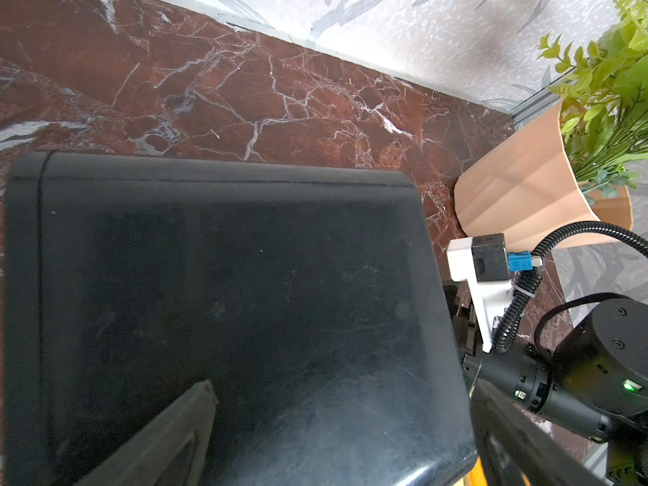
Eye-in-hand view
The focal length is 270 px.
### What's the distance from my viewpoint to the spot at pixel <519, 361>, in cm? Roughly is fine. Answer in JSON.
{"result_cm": 23}

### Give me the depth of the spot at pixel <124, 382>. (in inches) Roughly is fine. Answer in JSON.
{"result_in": 4}

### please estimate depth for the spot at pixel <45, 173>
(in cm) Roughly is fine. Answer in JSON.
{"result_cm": 10}

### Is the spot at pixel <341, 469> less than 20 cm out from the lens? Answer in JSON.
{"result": true}

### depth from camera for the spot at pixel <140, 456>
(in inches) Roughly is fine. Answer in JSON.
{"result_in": 3}

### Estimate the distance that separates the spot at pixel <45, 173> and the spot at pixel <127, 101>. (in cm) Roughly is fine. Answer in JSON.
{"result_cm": 25}

